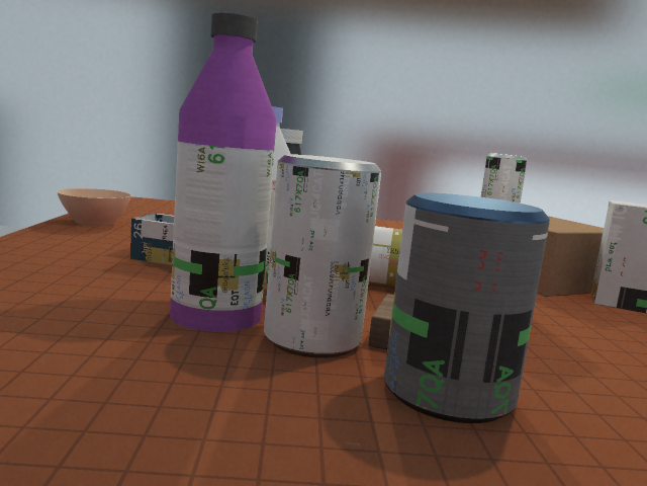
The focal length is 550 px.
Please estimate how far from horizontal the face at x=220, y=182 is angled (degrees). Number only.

90

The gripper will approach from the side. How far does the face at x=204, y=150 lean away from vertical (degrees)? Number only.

0

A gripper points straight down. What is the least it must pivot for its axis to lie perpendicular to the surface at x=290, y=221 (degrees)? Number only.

90

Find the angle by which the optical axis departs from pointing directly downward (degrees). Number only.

79

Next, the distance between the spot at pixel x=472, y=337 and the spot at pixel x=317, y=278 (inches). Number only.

4.0

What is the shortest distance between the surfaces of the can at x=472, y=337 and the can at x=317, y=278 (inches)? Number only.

1.2

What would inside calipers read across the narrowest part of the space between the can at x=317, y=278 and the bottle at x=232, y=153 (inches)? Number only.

0.5

